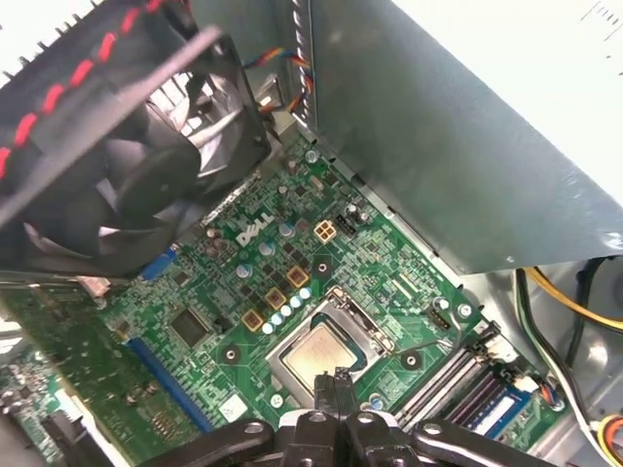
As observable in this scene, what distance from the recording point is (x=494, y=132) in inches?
4.50

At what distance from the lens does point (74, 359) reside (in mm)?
176

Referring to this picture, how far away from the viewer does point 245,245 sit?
0.797ft

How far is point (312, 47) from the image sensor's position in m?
0.17

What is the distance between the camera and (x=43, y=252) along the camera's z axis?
5.15 inches

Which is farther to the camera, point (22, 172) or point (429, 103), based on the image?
point (429, 103)

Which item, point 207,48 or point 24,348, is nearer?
point 207,48

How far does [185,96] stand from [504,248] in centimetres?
14.0

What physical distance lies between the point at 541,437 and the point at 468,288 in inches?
3.68

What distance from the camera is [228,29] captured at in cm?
15.7

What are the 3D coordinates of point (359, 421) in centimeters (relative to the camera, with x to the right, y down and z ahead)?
(1.4, 5.5, 11.5)

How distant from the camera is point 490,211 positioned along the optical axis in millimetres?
151

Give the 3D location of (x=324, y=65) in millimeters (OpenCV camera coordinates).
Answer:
(6, -77, 172)

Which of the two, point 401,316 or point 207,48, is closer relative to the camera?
point 207,48

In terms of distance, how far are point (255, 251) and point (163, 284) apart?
6.2 centimetres

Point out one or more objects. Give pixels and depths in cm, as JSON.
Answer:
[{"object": "cpu", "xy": [321, 353], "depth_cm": 22.6}, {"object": "motherboard", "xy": [244, 293], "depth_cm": 23.8}]

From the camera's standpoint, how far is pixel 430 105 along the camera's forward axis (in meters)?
0.13

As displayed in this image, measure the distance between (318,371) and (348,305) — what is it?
0.138ft
